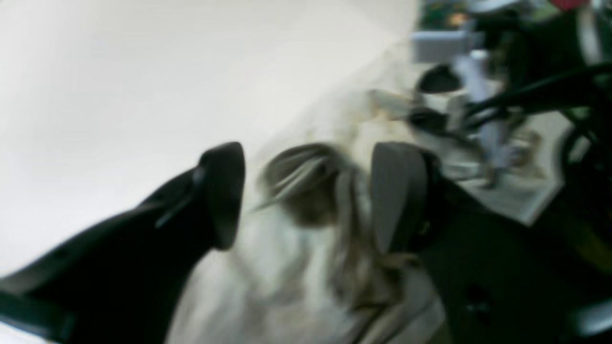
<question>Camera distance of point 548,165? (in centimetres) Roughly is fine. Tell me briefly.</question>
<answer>Looking through the camera, point 548,165 is about 26 cm away.</answer>
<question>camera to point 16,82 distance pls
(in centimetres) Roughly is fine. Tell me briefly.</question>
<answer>The distance from the camera to point 16,82 is 25 cm.</answer>
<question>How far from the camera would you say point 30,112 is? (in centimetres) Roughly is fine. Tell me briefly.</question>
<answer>Point 30,112 is at a depth of 24 cm.</answer>
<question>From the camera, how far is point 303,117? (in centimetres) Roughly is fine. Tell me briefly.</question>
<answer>The camera is separated from point 303,117 by 26 cm.</answer>
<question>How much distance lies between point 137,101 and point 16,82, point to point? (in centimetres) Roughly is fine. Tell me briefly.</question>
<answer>The Euclidean distance from point 137,101 to point 16,82 measures 12 cm.</answer>
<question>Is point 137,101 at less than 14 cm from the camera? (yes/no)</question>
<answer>No.</answer>
